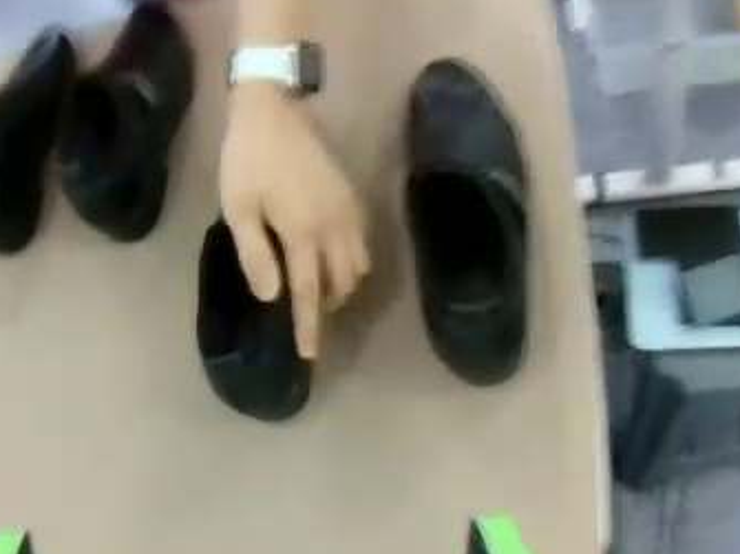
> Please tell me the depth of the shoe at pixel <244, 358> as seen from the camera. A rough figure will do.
522 mm
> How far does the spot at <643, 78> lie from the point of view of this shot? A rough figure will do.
1590 mm
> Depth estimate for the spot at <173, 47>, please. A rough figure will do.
742 mm
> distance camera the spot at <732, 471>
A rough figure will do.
1317 mm
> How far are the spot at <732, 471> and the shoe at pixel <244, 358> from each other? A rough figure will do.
1123 mm
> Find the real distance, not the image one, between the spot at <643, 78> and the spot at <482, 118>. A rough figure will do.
1147 mm
